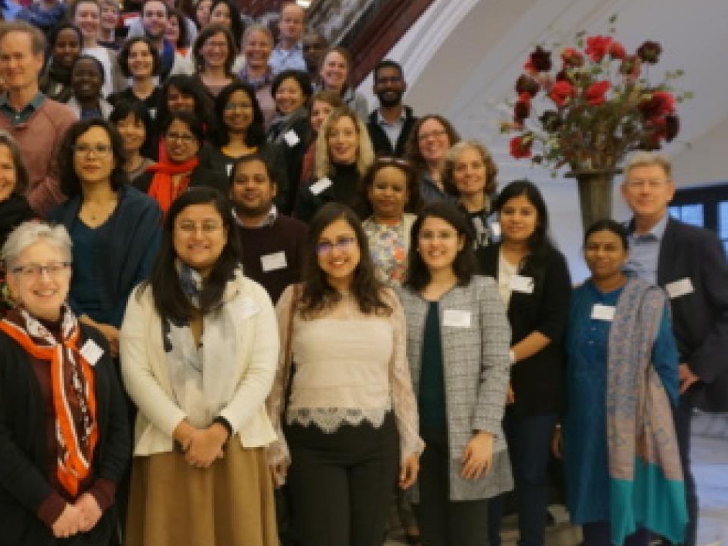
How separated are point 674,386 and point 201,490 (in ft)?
6.24

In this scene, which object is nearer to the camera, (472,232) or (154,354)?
(154,354)

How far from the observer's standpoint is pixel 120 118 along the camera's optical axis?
3.76m

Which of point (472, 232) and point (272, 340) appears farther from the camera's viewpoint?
point (472, 232)

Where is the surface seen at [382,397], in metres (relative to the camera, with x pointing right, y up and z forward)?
(0.05, -0.39, 2.91)

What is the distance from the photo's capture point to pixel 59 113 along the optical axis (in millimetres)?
3650

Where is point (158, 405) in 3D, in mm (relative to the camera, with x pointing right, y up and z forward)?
(-580, -375, 2574)

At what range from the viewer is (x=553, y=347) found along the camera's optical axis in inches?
145

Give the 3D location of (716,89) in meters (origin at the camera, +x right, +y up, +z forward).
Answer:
(3.54, 1.86, 10.00)

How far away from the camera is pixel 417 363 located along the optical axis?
10.5 ft

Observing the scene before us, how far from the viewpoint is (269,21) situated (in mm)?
8515

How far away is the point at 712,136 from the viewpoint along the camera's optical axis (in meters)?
10.6

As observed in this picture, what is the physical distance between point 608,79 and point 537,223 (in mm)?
1250

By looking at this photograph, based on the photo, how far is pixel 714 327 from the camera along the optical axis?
388 centimetres

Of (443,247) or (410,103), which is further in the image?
(410,103)

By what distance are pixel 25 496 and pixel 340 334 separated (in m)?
1.06

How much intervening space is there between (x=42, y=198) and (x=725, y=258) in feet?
8.98

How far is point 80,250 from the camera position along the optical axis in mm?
2978

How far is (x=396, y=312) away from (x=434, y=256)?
11.6 inches

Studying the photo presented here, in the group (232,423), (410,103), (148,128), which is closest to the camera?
(232,423)

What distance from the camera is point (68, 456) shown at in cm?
235

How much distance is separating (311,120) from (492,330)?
1882mm

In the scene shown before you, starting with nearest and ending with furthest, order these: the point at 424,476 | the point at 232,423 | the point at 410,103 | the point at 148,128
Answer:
the point at 232,423 < the point at 424,476 < the point at 148,128 < the point at 410,103
